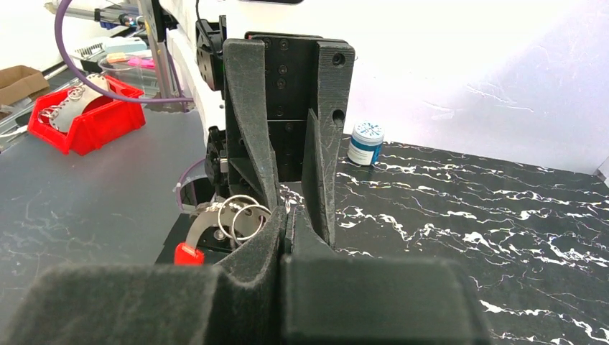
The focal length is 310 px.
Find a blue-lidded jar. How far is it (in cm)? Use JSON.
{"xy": [366, 136], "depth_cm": 60.9}
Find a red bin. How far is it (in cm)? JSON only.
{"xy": [110, 118], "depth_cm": 60.5}
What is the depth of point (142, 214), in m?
0.49
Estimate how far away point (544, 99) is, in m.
0.65
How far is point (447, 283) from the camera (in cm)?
3.2
